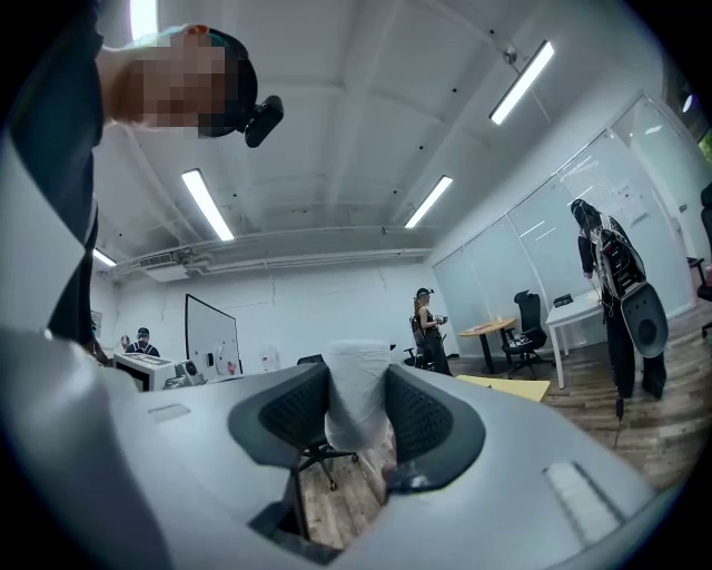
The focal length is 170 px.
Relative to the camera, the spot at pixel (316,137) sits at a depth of 1.81 m.
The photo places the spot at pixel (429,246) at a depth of 3.91 m.
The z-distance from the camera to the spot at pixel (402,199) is 3.10 m.
